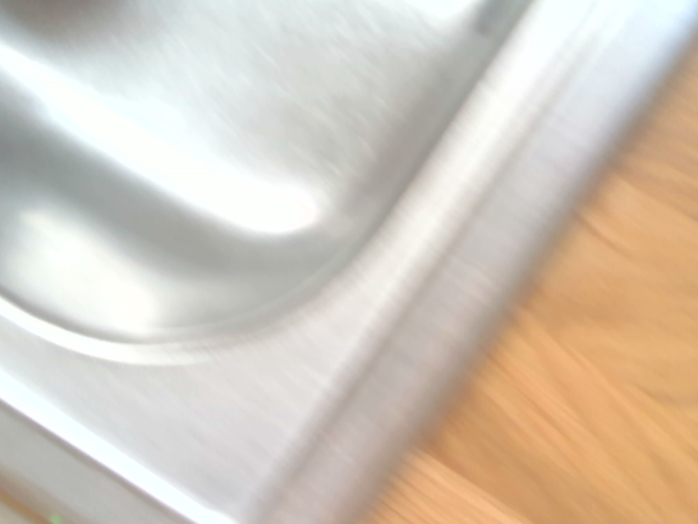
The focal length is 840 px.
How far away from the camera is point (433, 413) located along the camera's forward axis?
0.248m

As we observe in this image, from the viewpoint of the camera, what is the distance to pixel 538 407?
0.243 meters

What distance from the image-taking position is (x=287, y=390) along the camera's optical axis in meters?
0.252

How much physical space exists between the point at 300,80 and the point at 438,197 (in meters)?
0.054

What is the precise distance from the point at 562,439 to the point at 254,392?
9.1 centimetres

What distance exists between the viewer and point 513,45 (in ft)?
0.776

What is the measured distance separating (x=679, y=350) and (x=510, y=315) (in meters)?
0.048

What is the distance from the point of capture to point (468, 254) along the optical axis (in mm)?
239

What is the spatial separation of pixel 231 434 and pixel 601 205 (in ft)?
0.416

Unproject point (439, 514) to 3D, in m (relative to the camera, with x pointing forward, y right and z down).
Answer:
(0.250, 0.027, 0.074)

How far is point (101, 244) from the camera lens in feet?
0.863

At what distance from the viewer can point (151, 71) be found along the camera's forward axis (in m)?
0.257

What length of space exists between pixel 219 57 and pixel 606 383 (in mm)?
148

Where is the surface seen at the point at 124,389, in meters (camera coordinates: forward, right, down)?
(0.259, -0.067, 0.038)

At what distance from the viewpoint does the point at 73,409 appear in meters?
0.261

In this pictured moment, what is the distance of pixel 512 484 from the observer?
246 millimetres

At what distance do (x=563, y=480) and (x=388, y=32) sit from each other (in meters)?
0.139

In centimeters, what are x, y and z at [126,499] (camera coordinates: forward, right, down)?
(26.0, -6.7, 7.1)
